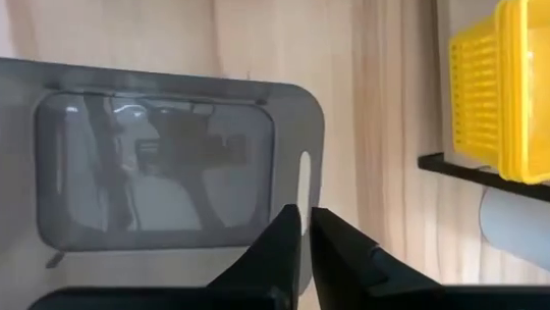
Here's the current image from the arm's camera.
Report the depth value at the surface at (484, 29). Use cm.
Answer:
21.7
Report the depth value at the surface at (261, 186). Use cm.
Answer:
27.8
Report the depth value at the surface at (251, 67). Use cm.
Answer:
26.5
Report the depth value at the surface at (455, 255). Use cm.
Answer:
34.1
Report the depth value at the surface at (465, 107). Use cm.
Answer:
24.7
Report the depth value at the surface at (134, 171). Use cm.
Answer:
25.1
